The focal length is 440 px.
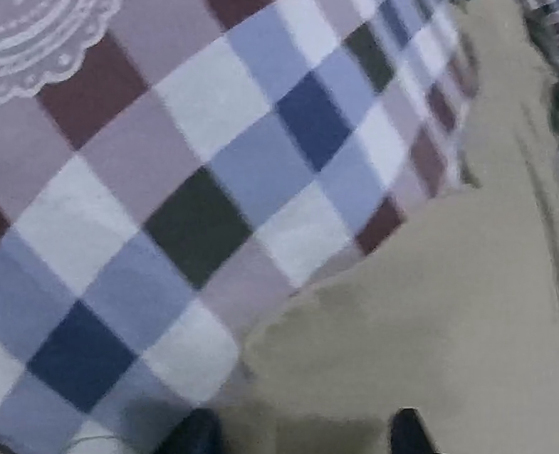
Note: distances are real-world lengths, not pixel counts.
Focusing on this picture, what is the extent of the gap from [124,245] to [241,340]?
45mm

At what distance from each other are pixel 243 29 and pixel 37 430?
0.12m

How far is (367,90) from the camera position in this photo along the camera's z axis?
0.491 ft

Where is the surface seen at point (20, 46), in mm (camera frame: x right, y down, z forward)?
(-59, -44, 82)

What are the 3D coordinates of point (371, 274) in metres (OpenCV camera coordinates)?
(0.031, 0.016, 0.144)

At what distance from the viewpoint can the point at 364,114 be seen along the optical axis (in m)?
0.15

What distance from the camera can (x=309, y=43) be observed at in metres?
0.13

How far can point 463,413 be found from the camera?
0.18m

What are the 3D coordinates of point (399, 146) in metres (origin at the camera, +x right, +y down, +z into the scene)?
(0.044, -0.031, 0.158)

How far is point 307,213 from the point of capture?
0.427 ft

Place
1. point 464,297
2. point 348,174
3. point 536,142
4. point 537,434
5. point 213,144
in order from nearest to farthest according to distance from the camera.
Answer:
point 213,144
point 348,174
point 464,297
point 537,434
point 536,142

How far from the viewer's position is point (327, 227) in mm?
134

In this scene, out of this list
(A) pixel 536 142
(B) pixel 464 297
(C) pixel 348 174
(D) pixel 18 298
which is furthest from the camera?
(A) pixel 536 142

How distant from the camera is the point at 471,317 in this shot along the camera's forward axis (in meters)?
0.18

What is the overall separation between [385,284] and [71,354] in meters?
0.10

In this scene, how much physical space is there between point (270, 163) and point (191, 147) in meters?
0.02

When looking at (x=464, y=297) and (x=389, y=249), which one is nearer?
(x=389, y=249)

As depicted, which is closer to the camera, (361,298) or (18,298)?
(18,298)

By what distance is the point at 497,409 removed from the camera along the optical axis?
203 millimetres

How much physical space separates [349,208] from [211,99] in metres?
0.06

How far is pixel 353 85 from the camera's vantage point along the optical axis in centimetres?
14.4

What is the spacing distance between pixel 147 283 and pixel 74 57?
60mm

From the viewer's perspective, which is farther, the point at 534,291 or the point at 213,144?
the point at 534,291
